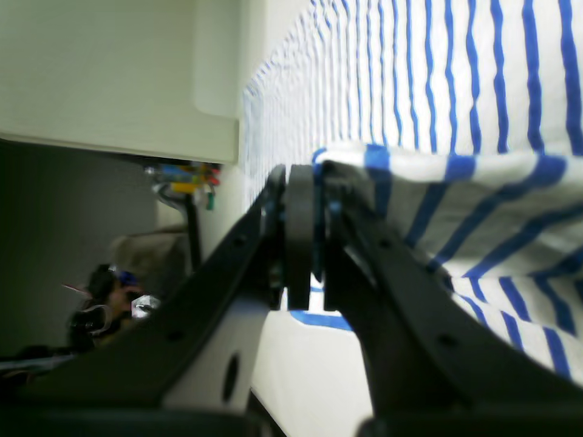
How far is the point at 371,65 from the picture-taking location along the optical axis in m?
0.32

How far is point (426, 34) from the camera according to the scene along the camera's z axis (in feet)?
0.84

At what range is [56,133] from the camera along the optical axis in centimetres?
64.2

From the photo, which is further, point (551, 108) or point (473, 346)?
point (551, 108)

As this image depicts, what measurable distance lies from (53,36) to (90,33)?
62 millimetres

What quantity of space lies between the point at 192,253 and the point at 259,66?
0.78 metres

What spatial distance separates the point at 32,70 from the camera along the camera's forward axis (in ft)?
2.06

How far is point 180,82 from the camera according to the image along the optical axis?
0.73 metres

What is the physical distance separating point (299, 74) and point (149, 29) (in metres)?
0.43

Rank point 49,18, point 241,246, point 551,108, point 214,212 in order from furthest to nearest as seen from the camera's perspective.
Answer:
point 214,212 → point 49,18 → point 551,108 → point 241,246

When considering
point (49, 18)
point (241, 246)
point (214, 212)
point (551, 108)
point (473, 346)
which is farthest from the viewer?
point (214, 212)

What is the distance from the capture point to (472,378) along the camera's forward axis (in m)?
0.05

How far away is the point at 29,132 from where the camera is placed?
0.63 metres

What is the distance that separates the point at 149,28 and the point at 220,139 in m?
0.26

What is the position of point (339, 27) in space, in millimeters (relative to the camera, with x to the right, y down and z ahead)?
(57, -222, 383)

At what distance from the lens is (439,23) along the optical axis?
24.4cm

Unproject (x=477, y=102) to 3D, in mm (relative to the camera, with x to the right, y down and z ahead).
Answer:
(122, -76, 211)

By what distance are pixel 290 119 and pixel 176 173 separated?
2.495 ft

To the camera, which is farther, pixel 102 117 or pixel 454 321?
pixel 102 117

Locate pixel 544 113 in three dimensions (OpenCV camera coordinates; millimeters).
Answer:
(138, -57, 172)

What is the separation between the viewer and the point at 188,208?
4.415ft

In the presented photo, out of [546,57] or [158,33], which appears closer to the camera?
[546,57]

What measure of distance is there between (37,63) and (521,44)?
0.77 meters
